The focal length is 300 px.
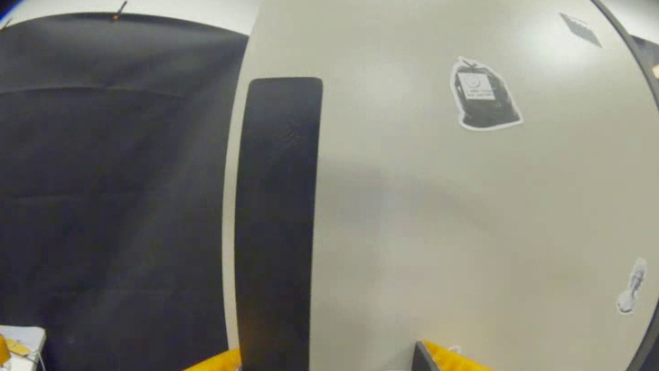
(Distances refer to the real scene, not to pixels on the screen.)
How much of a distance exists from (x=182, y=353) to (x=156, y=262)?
0.993 ft

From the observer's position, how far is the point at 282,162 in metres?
0.11

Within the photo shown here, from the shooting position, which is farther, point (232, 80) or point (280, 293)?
point (232, 80)

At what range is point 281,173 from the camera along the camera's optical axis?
11.3 centimetres

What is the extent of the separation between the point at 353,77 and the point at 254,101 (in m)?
0.08

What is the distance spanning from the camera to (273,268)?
107 mm

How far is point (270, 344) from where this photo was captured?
102mm

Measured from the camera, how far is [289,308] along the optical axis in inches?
4.13

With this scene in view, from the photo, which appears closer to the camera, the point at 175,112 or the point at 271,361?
the point at 271,361

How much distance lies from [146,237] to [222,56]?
71.3cm

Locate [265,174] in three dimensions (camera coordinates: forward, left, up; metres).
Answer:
(0.113, 0.025, 0.006)

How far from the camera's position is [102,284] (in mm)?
668

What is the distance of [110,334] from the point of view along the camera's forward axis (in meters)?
0.62

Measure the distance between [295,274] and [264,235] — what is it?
0.02 metres

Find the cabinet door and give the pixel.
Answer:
(483, 266)

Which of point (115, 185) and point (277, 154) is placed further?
point (115, 185)

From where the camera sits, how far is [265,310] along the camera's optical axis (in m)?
0.10

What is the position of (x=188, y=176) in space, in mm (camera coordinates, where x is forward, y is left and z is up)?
(776, 406, 43)
